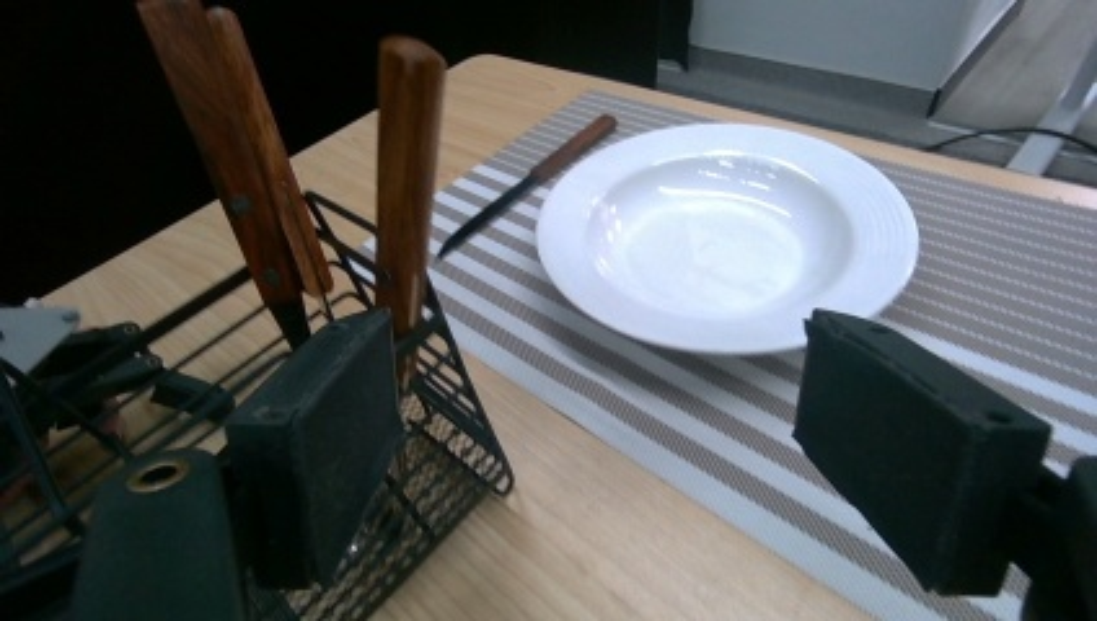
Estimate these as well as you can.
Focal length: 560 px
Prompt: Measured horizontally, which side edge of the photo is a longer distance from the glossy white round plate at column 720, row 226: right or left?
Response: left

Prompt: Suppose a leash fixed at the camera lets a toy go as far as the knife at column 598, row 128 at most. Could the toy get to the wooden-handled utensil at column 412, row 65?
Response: yes

